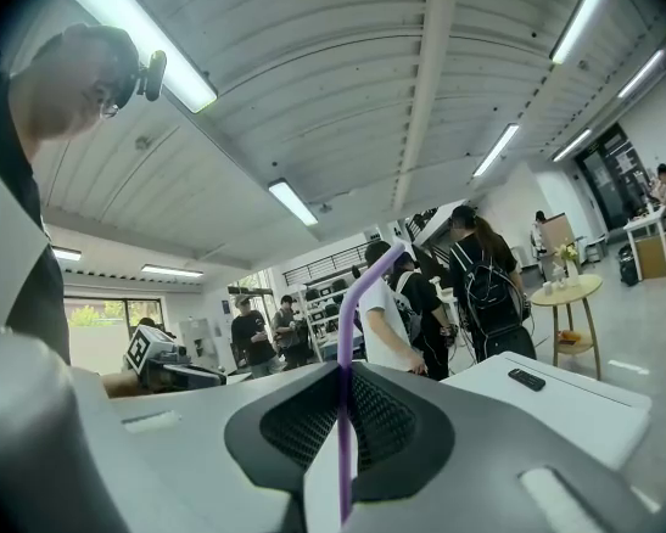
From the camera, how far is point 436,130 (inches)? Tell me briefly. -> The distance from the camera to point 436,130 is 75.3 in.
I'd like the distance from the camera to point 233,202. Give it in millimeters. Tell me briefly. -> In this image, the depth of point 233,202 is roughly 2342 mm.
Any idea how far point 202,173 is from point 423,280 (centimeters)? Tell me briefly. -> Measured point to point, point 202,173 and point 423,280 are 241.7 cm apart.
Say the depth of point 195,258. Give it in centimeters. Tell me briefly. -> The camera sees point 195,258 at a depth of 306.0 cm.
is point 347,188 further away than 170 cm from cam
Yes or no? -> yes
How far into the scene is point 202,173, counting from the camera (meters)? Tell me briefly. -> In camera coordinates, point 202,173 has a depth of 1.686 m.
